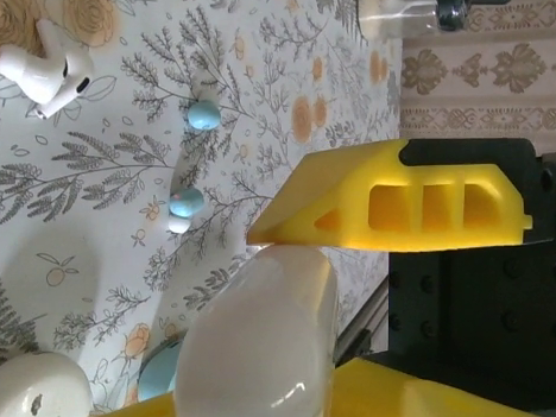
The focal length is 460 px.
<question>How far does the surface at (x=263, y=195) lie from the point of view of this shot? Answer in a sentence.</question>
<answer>The surface at (x=263, y=195) sits 357 millimeters from the camera.</answer>
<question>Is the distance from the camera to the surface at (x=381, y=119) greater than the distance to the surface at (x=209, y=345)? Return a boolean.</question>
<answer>True</answer>
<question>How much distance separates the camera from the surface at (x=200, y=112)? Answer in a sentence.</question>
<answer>Seen from the camera, the surface at (x=200, y=112) lies at a depth of 267 millimeters.</answer>
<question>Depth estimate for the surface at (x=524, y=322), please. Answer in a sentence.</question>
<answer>The surface at (x=524, y=322) sits 129 millimeters from the camera.</answer>
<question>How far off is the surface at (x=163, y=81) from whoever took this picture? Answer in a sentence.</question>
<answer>Along the camera's viewing axis, the surface at (x=163, y=81) is 253 millimeters out.</answer>
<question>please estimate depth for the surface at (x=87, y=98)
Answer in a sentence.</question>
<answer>Measured from the camera, the surface at (x=87, y=98) is 212 millimeters away.</answer>
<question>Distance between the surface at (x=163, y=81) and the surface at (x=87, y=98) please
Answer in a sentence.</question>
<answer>The estimated distance from the surface at (x=87, y=98) to the surface at (x=163, y=81) is 51 millimeters.</answer>
